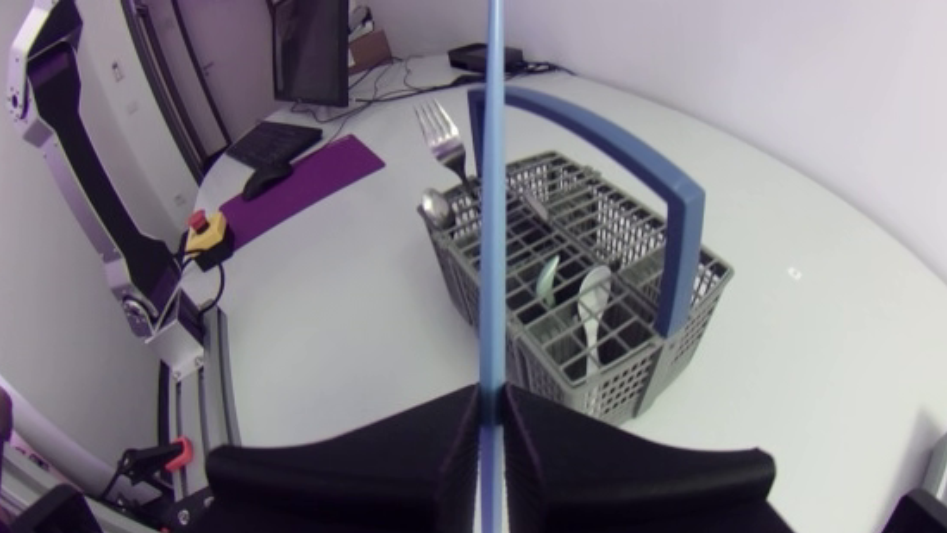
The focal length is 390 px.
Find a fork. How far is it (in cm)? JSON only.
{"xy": [437, 126], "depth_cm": 28.8}
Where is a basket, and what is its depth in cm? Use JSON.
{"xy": [628, 368], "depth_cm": 22.0}
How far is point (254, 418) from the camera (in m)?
0.342
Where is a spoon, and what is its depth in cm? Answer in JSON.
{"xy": [433, 200], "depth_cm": 29.7}
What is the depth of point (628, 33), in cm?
67.5
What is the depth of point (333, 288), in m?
0.458
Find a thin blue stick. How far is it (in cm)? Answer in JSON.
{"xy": [490, 373], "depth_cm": 10.5}
